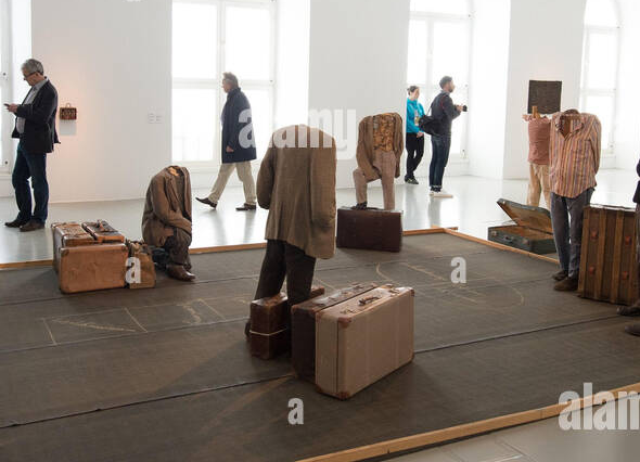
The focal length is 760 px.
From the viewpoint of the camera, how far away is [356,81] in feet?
38.8

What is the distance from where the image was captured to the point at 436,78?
46.1ft

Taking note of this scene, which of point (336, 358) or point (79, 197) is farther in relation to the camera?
point (79, 197)

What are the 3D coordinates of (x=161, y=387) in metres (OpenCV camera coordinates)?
(-0.82, 0.80, 3.93)

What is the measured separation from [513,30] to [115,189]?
7.55 metres

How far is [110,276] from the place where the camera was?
573cm

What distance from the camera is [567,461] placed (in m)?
3.39

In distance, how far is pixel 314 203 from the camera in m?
4.30

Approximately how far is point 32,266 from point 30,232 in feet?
5.23

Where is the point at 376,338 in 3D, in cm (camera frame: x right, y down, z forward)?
(30, 56, 406)

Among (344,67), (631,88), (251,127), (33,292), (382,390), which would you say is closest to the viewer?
(382,390)

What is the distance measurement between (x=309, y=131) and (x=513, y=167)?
398 inches

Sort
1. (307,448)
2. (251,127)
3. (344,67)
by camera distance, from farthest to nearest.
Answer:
(344,67) > (251,127) > (307,448)

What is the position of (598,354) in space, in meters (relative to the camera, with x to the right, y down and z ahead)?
(1.68, 0.73, 4.69)

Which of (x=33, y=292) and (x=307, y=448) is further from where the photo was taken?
(x=33, y=292)

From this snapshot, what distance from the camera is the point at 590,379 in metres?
4.29

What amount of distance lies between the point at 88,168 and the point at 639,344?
739 centimetres

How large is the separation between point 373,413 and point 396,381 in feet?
1.50

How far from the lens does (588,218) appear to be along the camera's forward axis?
5806 mm

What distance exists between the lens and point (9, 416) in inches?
140

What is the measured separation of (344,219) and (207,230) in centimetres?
157

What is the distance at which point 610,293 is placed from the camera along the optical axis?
5.75m

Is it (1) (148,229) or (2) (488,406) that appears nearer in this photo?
(2) (488,406)
